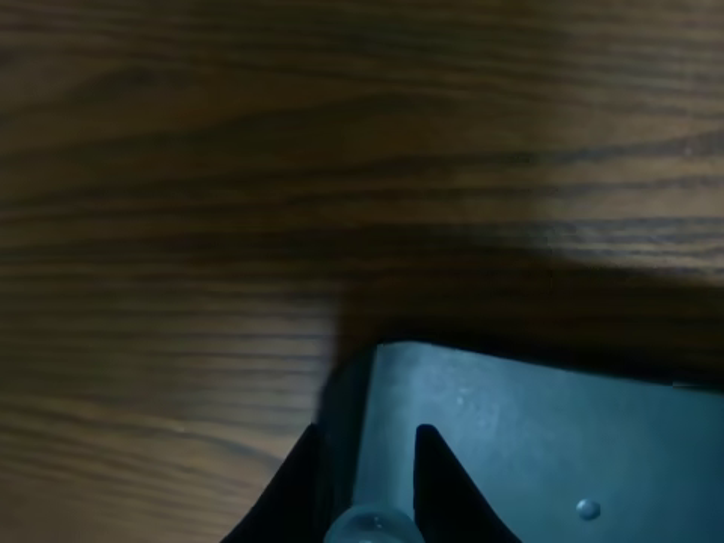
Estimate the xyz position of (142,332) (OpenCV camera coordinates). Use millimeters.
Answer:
(-79, 22, 178)

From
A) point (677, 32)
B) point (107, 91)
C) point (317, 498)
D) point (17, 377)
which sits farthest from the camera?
point (17, 377)

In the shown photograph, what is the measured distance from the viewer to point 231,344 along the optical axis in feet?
0.576

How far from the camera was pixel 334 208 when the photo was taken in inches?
6.24

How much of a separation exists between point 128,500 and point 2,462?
55 mm

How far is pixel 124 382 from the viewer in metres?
0.185

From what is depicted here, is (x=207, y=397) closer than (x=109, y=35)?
No

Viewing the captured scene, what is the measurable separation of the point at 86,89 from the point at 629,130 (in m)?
0.175

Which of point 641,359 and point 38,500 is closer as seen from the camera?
point 641,359

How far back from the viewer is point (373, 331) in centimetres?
16.7

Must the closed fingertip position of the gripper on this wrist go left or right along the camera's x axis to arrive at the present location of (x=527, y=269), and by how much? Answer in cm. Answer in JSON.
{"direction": "right", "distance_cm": 5.1}

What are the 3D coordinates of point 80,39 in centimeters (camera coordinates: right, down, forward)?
(-9.2, -7.6, 16.1)

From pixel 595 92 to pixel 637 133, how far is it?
0.70 inches

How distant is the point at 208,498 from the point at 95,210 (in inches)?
4.56

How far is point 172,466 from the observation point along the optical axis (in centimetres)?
19.0

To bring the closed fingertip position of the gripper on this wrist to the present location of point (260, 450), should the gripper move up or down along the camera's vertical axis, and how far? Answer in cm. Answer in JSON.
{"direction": "down", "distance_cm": 3.0}

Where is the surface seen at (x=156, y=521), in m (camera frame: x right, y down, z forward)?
(-0.081, 0.099, 0.194)

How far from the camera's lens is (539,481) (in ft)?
0.535

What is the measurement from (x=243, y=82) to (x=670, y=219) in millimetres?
140

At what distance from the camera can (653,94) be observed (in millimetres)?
143

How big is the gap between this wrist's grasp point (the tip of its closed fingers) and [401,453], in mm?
75

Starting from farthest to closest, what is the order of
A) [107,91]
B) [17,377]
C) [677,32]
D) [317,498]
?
[17,377]
[107,91]
[677,32]
[317,498]

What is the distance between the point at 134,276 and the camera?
17.2 cm

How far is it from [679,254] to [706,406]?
52 millimetres

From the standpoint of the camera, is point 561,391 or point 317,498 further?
point 561,391

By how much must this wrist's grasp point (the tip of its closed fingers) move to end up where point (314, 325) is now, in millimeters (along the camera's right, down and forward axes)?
(-19, -18, 73)

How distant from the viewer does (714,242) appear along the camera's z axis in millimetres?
148
